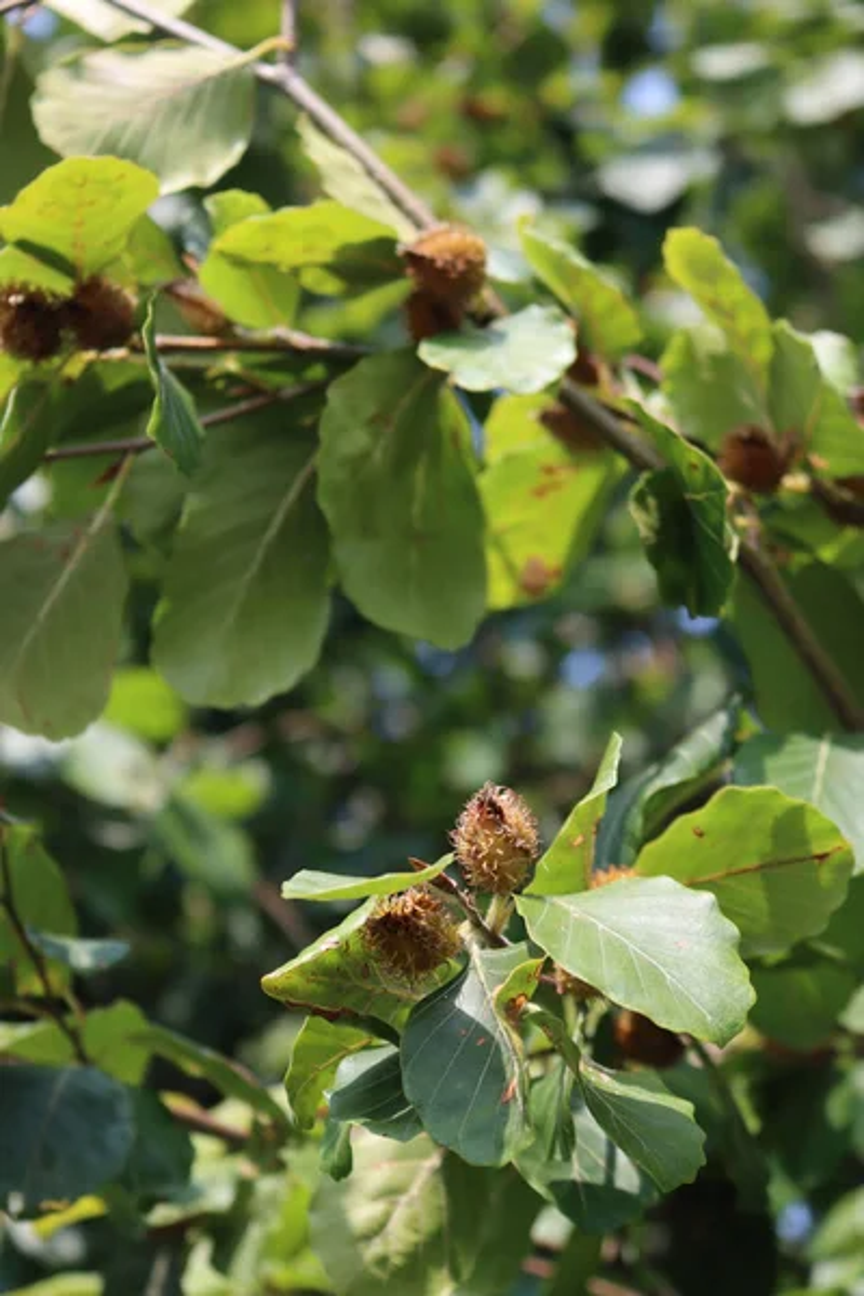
Any idea how wide the broad green leaf at (402, 500) is? In inches, please. Tell me briefly.
Answer: Around 1.5 in across.
From the image, estimate how long the cluster of beech nuts at (443, 279) really is. In inches, please. Tell me briefly.
Answer: Looks like 1.1 in.
What's the physical length of the broad green leaf at (402, 500)? In inches, please. Tell me briefly.
Answer: 2.8 in.
Quick one: is the cluster of beech nuts at (443, 279) under 0.3 in wide? (yes/no)
Answer: no
Tell me the distance between the camera and the broad green leaf at (402, 500). In inches, please. Tell me briefly.
Answer: Estimated at 25.0 in.
Say the depth of the cluster of beech nuts at (443, 279). In inches, please. Tell me briefly.
Answer: About 24.3 in.
How wide must the gripper open to fit around the spiky beech nut husk at (495, 841)? In inches, please. Tell me briefly.
Answer: Best guess: 0.7 in.
